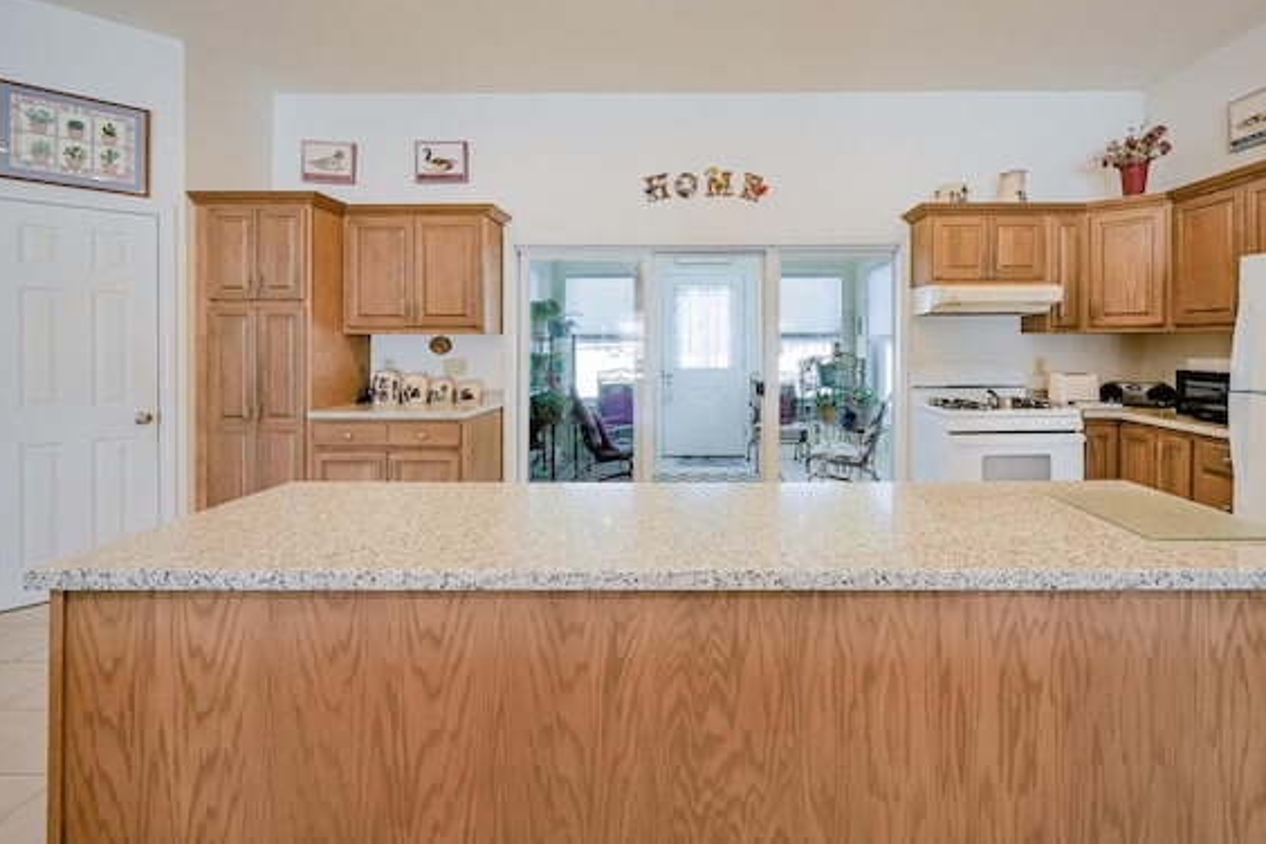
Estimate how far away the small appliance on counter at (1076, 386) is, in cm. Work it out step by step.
Edge pixels: (1047, 388), (1099, 388)
Real size ≈ 32.8 cm
Apparent size = 1099 - 1047 = 52 px
Focal length ≈ 600 px
Depth = focal length · real size / apparent size = 600 · 32.8 / 52 = 378.5 cm
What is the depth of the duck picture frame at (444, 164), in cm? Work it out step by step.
Edge pixels: (414, 162), (469, 162)
Real size ≈ 35.9 cm
Apparent size = 469 - 414 = 55 px
Depth = focal length · real size / apparent size = 600 · 35.9 / 55 = 391.6 cm
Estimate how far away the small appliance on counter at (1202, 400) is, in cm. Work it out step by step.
Edge pixels: (1202, 370), (1202, 420)
Real size ≈ 26.6 cm
Apparent size = 420 - 370 = 50 px
Depth = focal length · real size / apparent size = 600 · 26.6 / 50 = 319.2 cm
